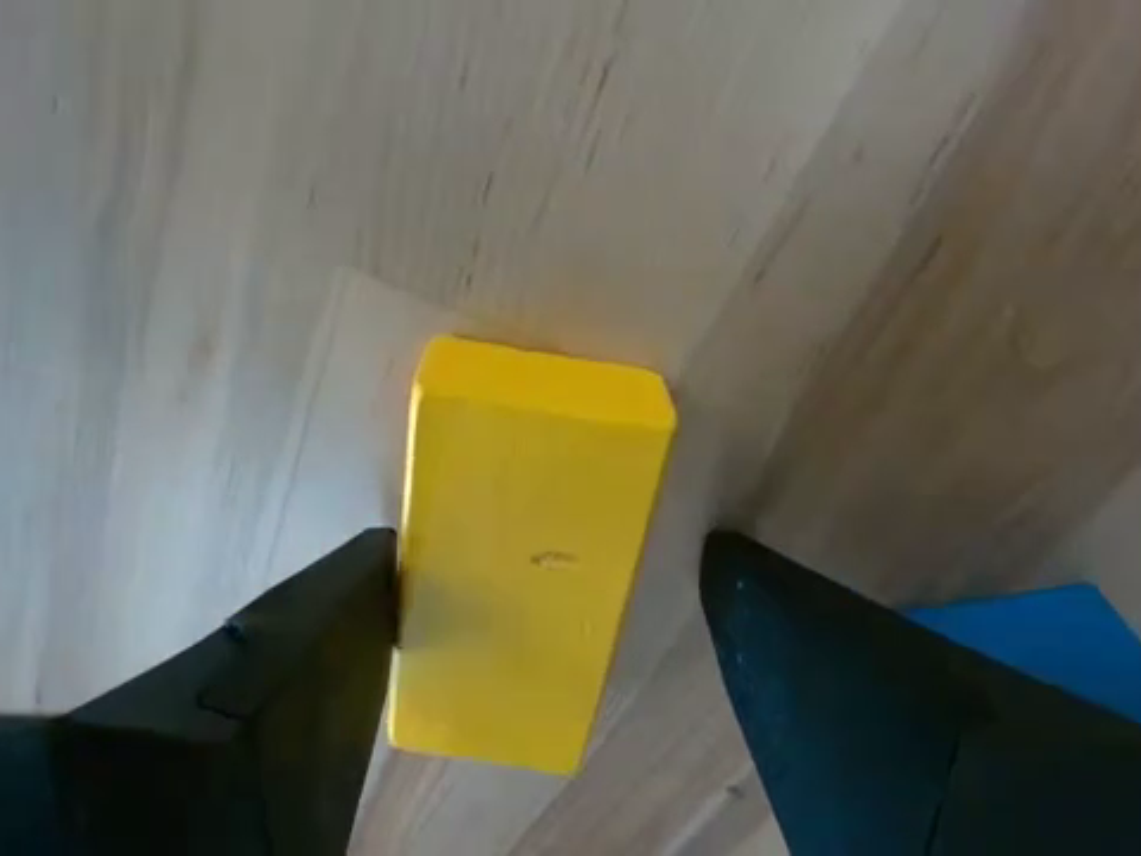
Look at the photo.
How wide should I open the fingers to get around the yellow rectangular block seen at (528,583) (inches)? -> 1.1
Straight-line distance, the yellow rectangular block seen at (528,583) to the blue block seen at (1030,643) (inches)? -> 2.4
